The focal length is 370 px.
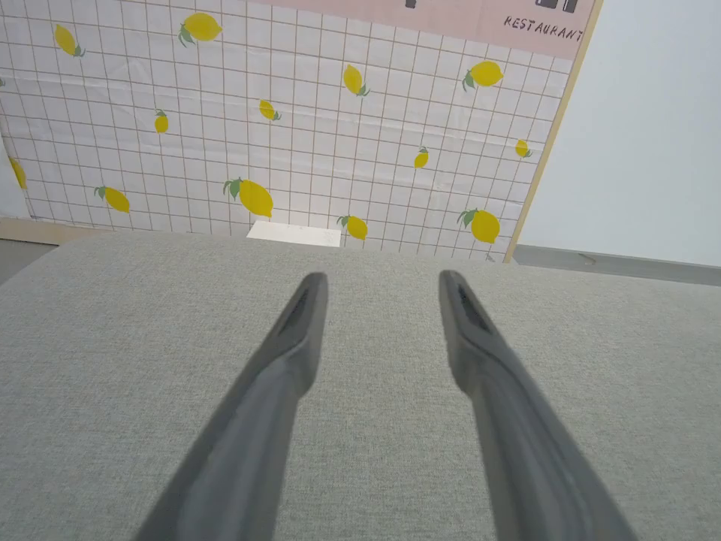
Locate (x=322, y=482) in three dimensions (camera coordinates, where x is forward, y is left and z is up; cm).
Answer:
(20.5, 2.1, -11.6)

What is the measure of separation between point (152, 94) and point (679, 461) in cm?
101.0

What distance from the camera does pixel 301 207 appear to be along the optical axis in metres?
0.943

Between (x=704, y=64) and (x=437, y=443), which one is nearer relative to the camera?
(x=437, y=443)

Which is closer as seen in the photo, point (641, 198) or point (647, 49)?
point (647, 49)

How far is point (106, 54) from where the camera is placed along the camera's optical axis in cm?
74.8

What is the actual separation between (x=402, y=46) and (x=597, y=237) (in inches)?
35.28

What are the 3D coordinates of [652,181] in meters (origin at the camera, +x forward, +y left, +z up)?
(1.095, -0.898, 0.274)

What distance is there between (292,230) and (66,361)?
0.712m

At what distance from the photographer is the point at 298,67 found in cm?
77.1

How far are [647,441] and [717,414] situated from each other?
86 mm

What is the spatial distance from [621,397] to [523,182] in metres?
0.736

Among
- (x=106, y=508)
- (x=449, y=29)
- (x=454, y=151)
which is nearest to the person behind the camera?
(x=106, y=508)

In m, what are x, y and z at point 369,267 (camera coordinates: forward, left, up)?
(0.414, -0.010, 0.004)

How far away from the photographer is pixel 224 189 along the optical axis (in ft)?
3.001

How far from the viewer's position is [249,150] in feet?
2.838

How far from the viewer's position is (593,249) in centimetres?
122.0

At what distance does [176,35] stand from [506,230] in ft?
2.906

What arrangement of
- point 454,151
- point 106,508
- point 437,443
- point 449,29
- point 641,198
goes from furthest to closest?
point 641,198 > point 454,151 > point 449,29 > point 437,443 > point 106,508

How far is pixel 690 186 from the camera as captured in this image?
3.625ft

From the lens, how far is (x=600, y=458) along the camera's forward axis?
232 mm

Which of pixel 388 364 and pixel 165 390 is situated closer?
pixel 165 390

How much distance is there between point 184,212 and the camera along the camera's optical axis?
948mm
